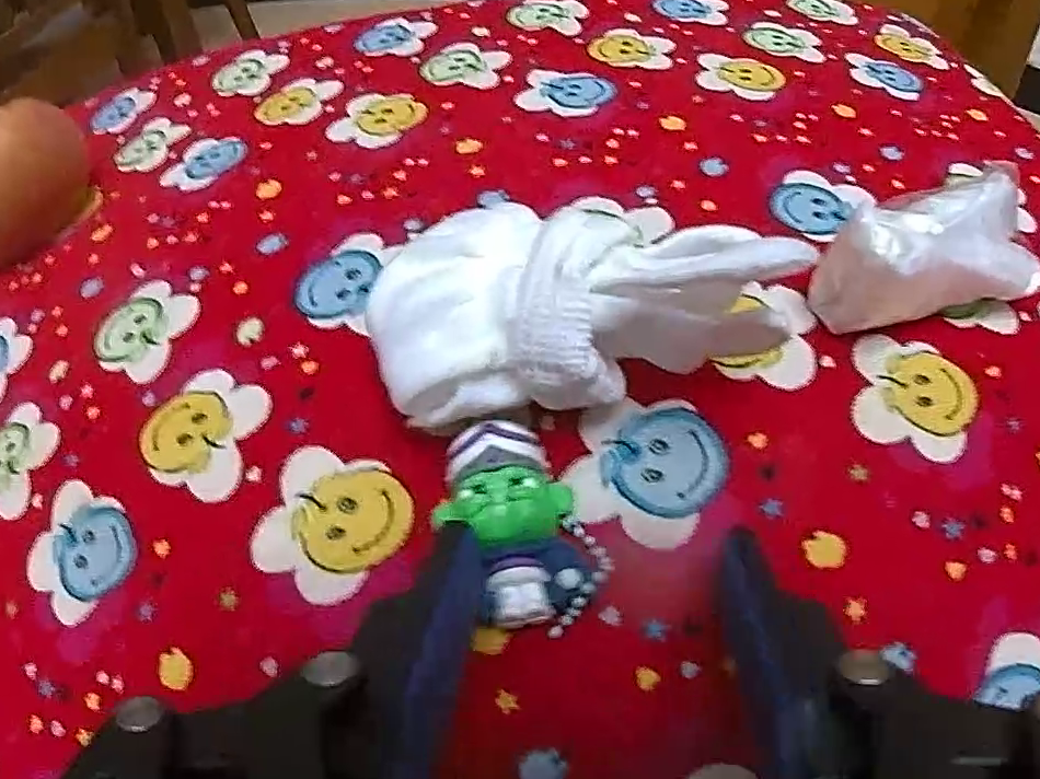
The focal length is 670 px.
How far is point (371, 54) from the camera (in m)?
0.265
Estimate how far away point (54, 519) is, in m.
0.130
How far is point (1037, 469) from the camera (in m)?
0.146
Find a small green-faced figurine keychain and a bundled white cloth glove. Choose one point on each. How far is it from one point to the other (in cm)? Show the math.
Small green-faced figurine keychain: at (508, 501), depth ≈ 12.3 cm
Bundled white cloth glove: at (503, 309), depth ≈ 12.7 cm
Offset across the image ≈ 3.6 cm
Depth offset = 12.7 - 12.3 = 0.4 cm
Straight-line distance = sqrt(offset across the image^2 + depth offset^2) = sqrt(3.6^2 + 0.4^2) = 3.6 cm
